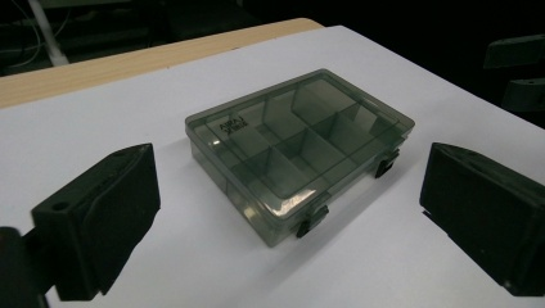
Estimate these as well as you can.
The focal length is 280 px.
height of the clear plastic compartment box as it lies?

51 millimeters

